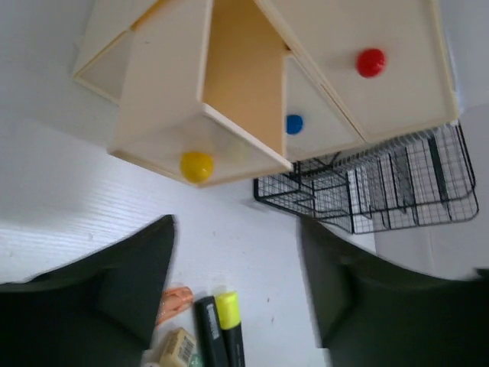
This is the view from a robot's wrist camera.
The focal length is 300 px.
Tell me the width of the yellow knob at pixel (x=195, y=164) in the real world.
1.7 centimeters

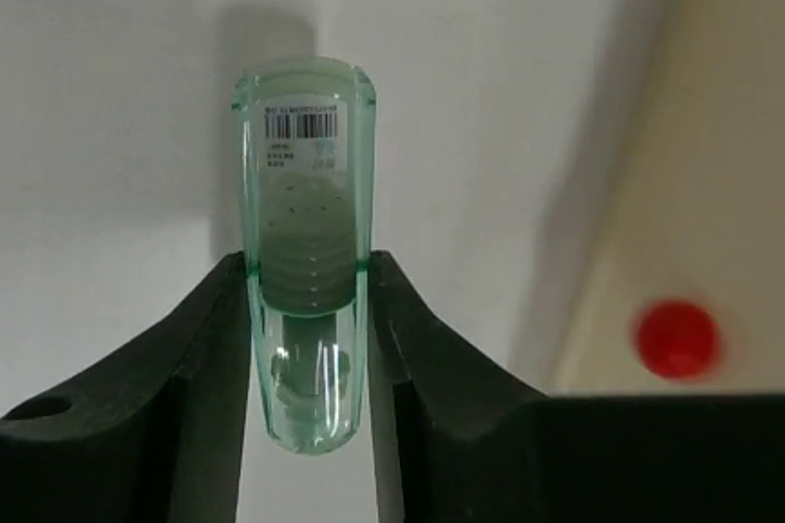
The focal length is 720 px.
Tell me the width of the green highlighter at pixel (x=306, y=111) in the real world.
2.3 centimeters

